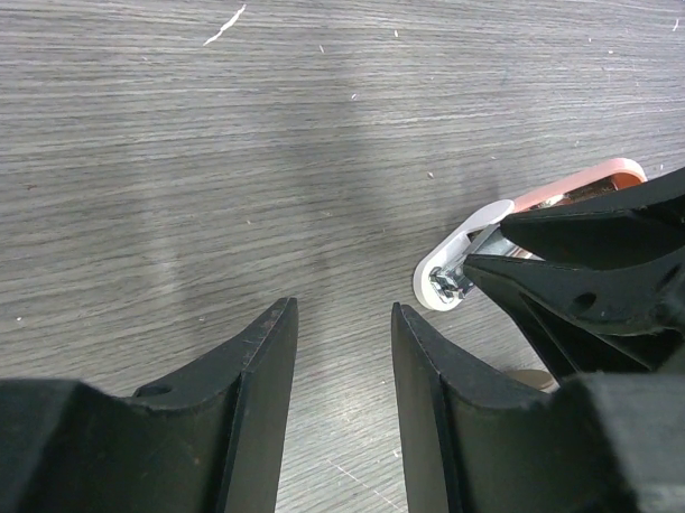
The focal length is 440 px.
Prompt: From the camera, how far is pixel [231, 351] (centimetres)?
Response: I'd say 9.7 centimetres.

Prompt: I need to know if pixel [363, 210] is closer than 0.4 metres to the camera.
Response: Yes.

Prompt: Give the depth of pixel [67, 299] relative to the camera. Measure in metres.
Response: It's 0.151 metres away.

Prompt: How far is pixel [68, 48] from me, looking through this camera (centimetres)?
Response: Depth: 15.4 centimetres.

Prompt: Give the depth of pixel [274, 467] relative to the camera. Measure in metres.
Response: 0.105 metres from the camera.

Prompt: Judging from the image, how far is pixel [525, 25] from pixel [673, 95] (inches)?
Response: Looks like 6.1 inches.

